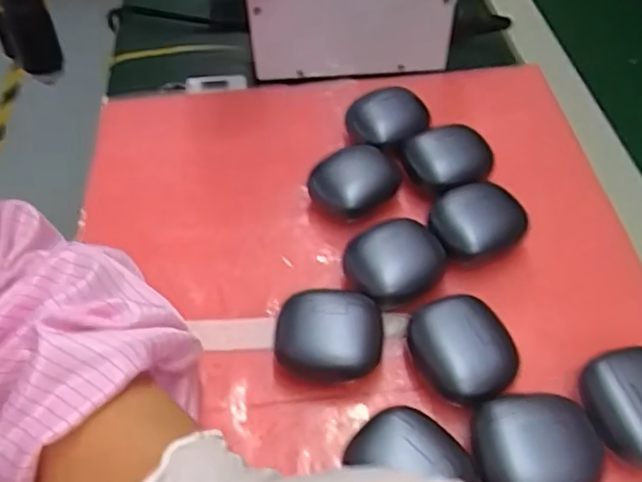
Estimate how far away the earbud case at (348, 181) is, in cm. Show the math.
Edge pixels: (316, 203), (390, 158)
Real size ≈ 5.7 cm
Size in the image = √((390 − 316)² + (203 − 158)²) = 87 px
Focal length ≈ 590 px
Depth = focal length × real size / size in the image = 590 × 5.7 / 87 = 38.7 cm
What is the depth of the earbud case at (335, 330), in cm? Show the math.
Edge pixels: (274, 336), (383, 336)
Real size ≈ 5.8 cm
Size in the image = 383 − 274 = 109 px
Depth = focal length × real size / size in the image = 590 × 5.8 / 109 = 31.4 cm
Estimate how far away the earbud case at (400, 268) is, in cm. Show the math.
Edge pixels: (354, 287), (435, 237)
Real size ≈ 5.5 cm
Size in the image = √((435 − 354)² + (287 − 237)²) = 95 px
Depth = focal length × real size / size in the image = 590 × 5.5 / 95 = 34.2 cm
